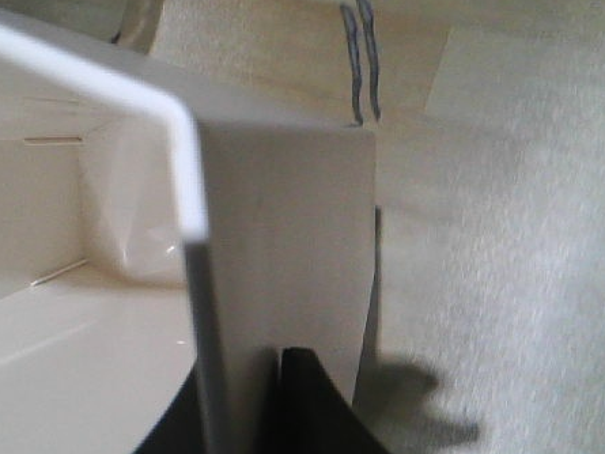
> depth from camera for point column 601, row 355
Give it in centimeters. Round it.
73 centimeters
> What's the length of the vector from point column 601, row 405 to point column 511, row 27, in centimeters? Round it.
39 centimeters
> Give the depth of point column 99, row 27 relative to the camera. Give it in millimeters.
1257 millimeters
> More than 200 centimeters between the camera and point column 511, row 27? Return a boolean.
false
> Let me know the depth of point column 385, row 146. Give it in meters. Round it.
0.99 meters
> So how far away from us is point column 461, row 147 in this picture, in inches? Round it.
31 inches
